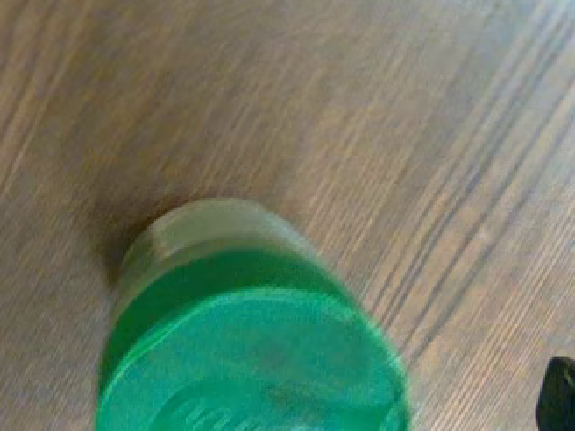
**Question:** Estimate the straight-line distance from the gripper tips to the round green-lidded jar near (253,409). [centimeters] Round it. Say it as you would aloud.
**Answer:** Two centimetres

